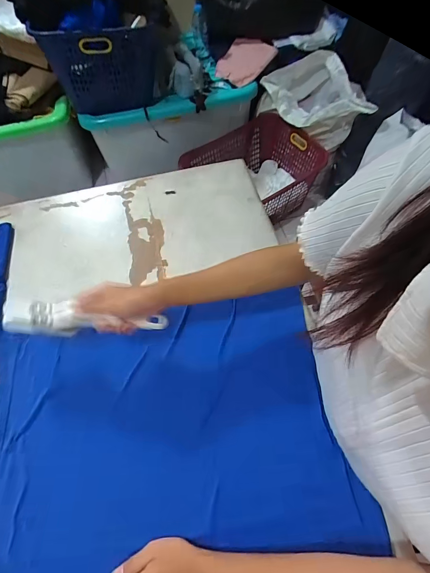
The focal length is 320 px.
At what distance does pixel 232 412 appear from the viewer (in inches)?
18.59

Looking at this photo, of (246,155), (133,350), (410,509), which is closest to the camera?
(410,509)

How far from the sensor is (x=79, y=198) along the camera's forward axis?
2.122 ft

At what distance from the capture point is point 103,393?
18.66 inches

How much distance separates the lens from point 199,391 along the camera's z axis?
483mm

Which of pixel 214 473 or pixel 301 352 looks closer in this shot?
pixel 214 473

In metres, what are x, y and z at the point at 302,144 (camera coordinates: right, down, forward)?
(0.428, -0.692, 1.581)

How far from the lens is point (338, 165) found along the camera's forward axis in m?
1.545

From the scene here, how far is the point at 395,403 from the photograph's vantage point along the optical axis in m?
0.234

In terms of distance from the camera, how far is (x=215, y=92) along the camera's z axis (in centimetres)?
143.7

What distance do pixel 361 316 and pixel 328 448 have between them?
27.2cm

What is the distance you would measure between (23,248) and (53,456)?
0.371 m

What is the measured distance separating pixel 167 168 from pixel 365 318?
1.623 m

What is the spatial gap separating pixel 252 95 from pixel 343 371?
151.2 centimetres

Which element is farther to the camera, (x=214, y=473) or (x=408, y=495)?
(x=214, y=473)

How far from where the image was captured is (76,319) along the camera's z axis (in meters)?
0.433

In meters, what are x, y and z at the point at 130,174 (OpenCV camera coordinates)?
(-0.441, -0.585, 1.694)

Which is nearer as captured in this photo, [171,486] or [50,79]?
[171,486]

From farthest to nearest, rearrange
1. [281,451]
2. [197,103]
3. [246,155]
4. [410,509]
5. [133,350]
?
[246,155] → [197,103] → [133,350] → [281,451] → [410,509]

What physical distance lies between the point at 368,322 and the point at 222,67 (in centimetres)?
161.4

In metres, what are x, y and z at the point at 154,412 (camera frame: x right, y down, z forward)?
(-0.087, 0.182, 0.466)

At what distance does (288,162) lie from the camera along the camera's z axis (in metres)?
1.653

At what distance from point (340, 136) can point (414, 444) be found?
1.575 meters
